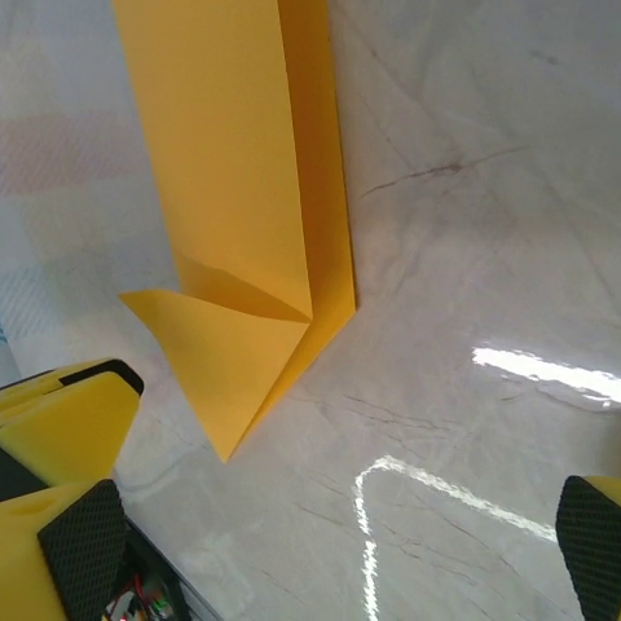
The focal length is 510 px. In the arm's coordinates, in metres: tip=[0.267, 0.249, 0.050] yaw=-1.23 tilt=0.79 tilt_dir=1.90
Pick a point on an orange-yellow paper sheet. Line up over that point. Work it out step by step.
Orange-yellow paper sheet: at (232, 80)
Where the gripper would land: (460, 410)
Error right in the image ≈ -0.065 m
Error up in the image ≈ 0.070 m
Image right, in the arm's axes = (cos(yaw), sin(yaw)) = (cos(-1.23), sin(-1.23)) = (0.334, -0.942)
Image up, in the arm's axes = (-sin(yaw), cos(yaw)) = (0.942, 0.334)
Move = error right * image right + error up * image up = -0.065 * (0.334, -0.942) + 0.070 * (0.942, 0.334) = (0.044, 0.085) m
Goal = tip + move = (0.267, 0.249) + (0.044, 0.085) = (0.311, 0.334) m
Length of the move = sqrt(0.044^2 + 0.085^2) = 0.096 m
Already lined up (within 0.02 m)? 0.096 >= 0.02, so no
